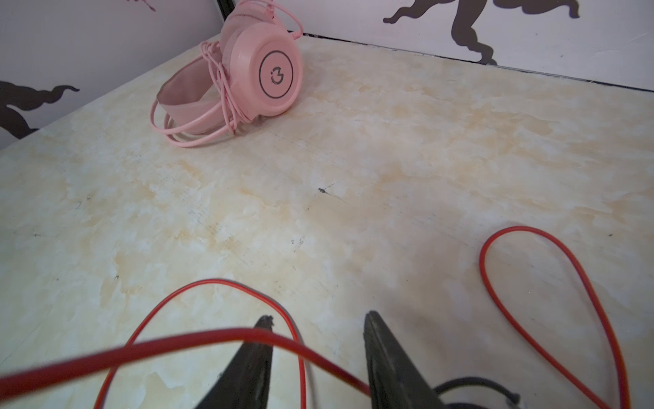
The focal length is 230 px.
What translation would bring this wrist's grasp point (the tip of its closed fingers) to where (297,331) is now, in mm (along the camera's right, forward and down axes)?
(-13, 69, 41)

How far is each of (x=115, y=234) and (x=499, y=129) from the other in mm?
424

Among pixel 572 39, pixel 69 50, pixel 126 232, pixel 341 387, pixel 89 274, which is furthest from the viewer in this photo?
pixel 69 50

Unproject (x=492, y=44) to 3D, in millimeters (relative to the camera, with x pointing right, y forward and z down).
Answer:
(260, 338, -206)

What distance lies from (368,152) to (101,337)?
0.933ft

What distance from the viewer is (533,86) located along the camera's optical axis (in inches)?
10.97

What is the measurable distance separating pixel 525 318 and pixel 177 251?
27.8 cm

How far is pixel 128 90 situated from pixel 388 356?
617 millimetres

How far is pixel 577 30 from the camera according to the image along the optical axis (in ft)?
0.928

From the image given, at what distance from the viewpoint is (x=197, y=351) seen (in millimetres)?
166

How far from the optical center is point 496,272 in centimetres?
16.6

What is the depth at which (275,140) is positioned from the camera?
295 millimetres

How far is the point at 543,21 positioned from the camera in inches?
11.67

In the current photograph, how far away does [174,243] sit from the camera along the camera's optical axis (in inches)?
8.88

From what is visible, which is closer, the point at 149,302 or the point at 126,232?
the point at 149,302

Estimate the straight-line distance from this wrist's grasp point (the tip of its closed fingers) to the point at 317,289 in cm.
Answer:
8.6

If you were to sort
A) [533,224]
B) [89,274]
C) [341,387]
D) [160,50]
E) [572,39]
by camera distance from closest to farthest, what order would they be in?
[341,387], [533,224], [89,274], [572,39], [160,50]

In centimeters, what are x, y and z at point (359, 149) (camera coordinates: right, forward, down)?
(4.8, 26.2, -4.7)

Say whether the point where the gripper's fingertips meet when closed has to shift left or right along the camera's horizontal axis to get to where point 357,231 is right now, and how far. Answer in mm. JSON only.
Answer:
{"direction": "right", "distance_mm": 37}

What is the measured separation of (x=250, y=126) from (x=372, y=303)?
0.860 ft

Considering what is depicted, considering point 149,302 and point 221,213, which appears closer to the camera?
point 149,302

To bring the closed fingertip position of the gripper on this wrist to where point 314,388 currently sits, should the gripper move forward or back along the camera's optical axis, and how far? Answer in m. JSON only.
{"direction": "forward", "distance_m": 0.049}

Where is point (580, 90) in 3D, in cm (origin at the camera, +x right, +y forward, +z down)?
(30.3, 26.3, -11.1)

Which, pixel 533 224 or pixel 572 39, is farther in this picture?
pixel 572 39

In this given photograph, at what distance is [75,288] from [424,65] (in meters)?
0.486

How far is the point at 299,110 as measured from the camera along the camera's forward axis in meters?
0.326

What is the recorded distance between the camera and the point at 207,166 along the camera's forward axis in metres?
0.285
